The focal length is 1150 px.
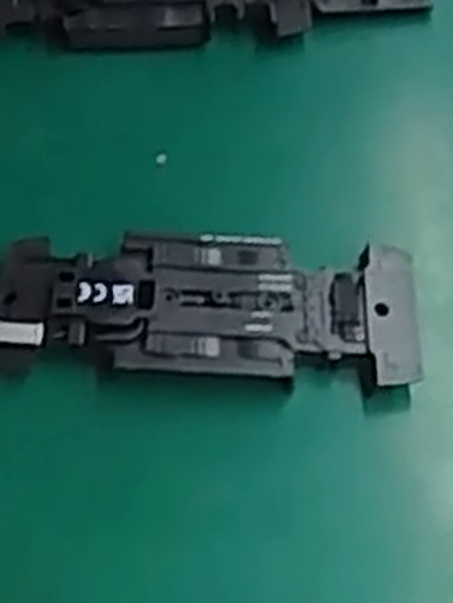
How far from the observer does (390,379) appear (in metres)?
0.339

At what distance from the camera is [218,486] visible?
329 millimetres

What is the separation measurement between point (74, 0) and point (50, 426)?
17.0cm

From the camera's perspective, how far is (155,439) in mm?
333

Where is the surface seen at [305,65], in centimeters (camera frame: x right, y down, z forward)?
(2.9, -8.6, 41.4)

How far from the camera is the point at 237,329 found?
0.343m

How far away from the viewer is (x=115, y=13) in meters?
0.417

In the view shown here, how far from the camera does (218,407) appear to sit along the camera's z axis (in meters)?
0.340

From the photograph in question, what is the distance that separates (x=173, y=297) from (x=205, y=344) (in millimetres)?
18

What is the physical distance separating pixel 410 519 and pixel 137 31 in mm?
198

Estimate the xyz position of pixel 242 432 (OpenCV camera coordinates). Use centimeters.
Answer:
(0.4, 3.7, 33.8)

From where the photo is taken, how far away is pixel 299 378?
1.128 ft

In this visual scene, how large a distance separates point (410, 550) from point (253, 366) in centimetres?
6.4

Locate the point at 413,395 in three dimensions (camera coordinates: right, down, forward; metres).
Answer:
(0.054, 0.027, 0.344)

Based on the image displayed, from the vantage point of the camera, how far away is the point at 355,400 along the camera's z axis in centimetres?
34.5

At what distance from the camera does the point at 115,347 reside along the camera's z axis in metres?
0.340
